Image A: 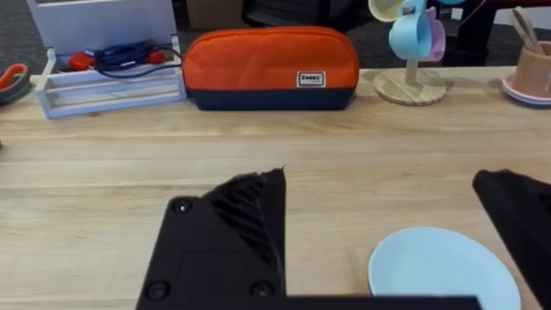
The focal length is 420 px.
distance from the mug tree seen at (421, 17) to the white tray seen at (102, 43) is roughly 0.45 m
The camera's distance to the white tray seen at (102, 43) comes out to 0.63 m.
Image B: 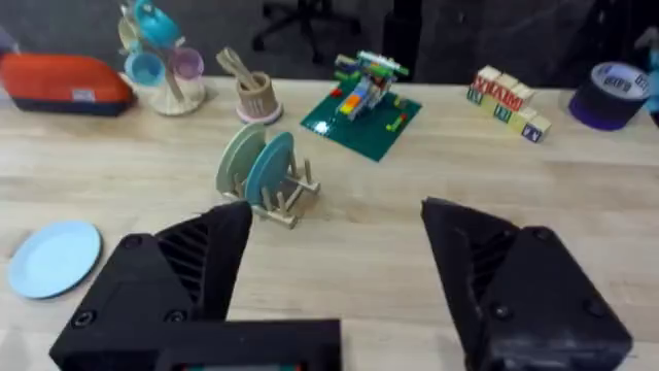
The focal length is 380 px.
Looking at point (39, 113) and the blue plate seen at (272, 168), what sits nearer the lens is the blue plate seen at (272, 168).
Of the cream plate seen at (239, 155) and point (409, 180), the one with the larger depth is point (409, 180).
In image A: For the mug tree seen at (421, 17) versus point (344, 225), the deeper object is the mug tree seen at (421, 17).
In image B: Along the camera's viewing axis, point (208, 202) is 0.57 m out.
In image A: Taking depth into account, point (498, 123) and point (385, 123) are 0.14 m apart.
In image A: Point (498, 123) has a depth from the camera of 0.52 m.
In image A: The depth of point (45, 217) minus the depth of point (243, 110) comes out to -0.15 m.
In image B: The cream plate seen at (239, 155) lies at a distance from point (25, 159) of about 0.41 m.
